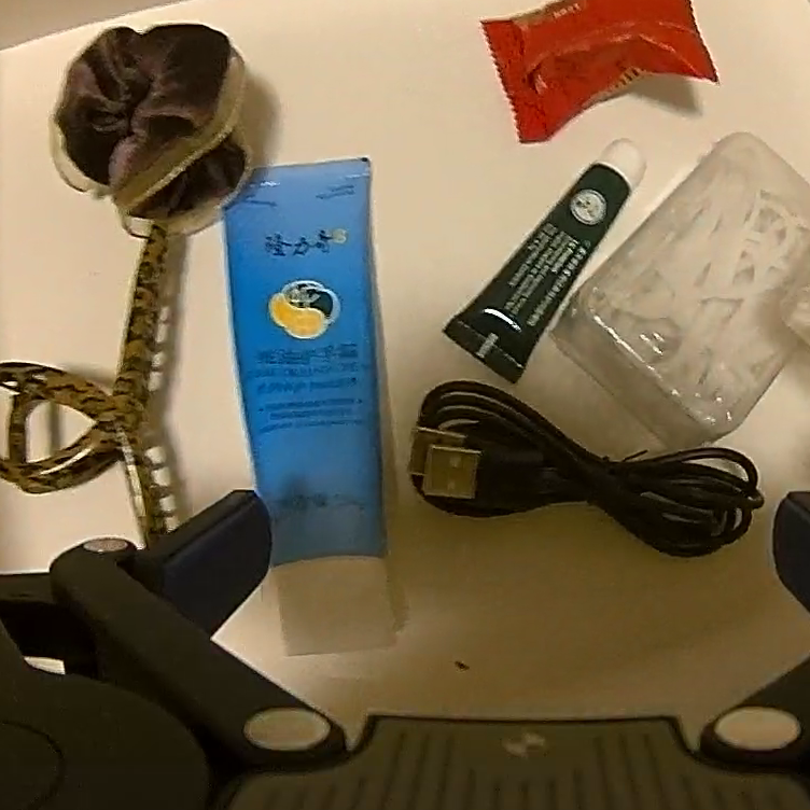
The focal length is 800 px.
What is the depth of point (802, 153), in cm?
26.8
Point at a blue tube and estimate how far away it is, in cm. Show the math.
Pixel: (313, 353)
Edge pixels: (242, 412), (381, 404)
Apparent span = √((381 − 242)² + (412 − 404)²) = 139 px
Real span ≈ 3.5 cm
Depth = focal length × real span ÷ apparent span = 800 × 3.5 ÷ 139 = 20.1 cm
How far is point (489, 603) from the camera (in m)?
0.199
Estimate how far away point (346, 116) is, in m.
0.240
